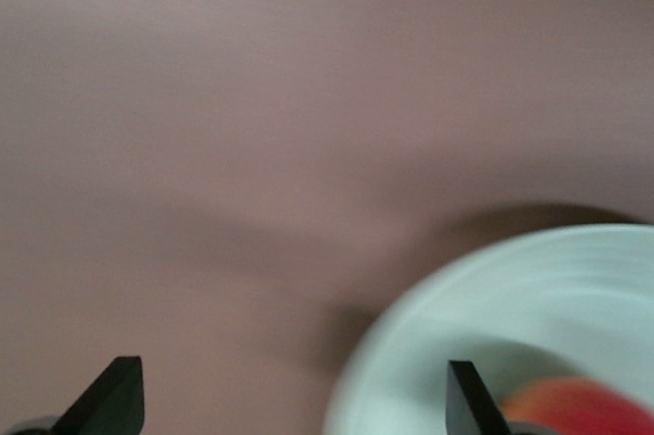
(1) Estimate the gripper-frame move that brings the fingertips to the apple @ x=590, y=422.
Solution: right: 11.5 centimeters, down: 4.1 centimeters and forward: 3.7 centimeters
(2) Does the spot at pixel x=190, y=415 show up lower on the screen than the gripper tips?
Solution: yes
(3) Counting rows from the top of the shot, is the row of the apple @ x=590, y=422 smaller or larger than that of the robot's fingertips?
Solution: larger
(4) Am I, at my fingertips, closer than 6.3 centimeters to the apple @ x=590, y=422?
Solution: no
